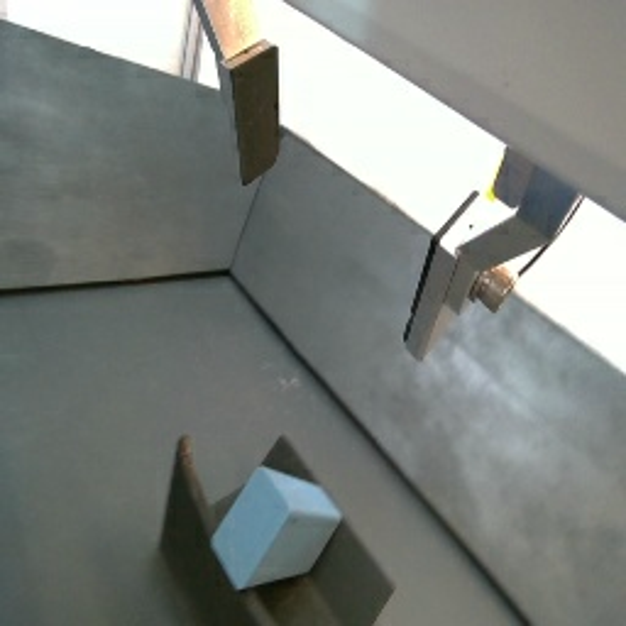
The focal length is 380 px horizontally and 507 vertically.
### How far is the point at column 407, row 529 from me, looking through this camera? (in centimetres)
It's about 34.5 cm away.

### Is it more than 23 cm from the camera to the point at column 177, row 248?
yes

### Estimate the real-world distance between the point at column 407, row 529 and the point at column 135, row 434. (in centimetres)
Around 24.5 cm, point to point.

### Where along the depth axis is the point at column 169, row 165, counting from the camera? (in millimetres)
Roughly 493 mm from the viewpoint.

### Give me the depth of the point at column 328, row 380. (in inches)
Looks like 17.3 in.

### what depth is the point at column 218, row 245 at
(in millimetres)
536 mm, roughly.

